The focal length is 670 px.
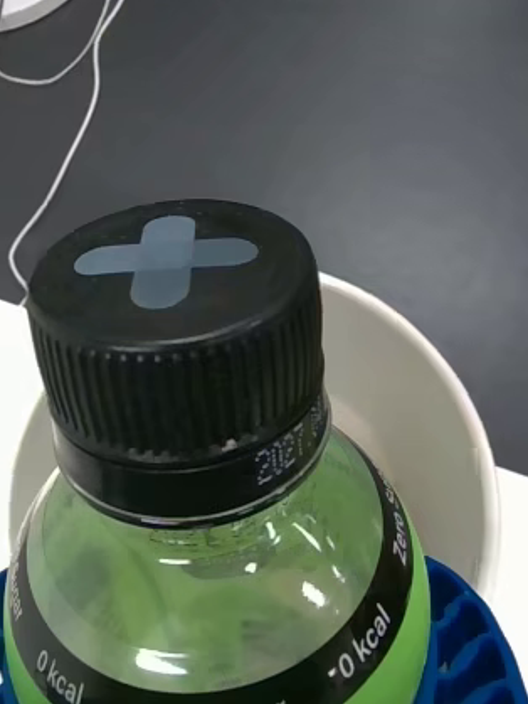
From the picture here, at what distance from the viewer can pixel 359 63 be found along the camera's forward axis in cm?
134.2

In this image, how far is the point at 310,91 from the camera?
4.407 ft

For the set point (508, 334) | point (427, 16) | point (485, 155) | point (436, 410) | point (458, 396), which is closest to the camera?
point (458, 396)

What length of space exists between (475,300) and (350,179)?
33.1 cm

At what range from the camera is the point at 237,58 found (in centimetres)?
138.6

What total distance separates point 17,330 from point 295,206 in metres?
0.830

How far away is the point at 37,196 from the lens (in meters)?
1.382

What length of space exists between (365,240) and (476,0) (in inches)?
21.87

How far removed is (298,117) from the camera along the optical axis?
1.334 meters

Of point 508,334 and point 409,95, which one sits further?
point 409,95

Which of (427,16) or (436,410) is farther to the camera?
(427,16)

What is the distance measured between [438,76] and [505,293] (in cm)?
46.1

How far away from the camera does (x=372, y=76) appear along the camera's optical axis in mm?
1331

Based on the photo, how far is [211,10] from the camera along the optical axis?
142.5 cm

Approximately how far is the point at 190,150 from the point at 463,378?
70.0 centimetres

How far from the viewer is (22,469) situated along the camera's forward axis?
291 mm

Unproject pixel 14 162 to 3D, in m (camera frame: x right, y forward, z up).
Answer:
(-0.546, 1.410, 0.414)

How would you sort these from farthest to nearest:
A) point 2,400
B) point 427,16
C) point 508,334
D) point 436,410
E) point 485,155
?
point 427,16, point 485,155, point 508,334, point 2,400, point 436,410

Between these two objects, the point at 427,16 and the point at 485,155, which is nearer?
the point at 485,155

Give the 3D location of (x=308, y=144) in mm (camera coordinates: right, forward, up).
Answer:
(88, 1317, 414)

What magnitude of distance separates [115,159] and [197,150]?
7.00 inches

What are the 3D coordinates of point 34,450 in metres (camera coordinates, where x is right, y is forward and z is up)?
(-0.105, 0.297, -0.045)

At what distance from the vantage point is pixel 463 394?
10.44 inches
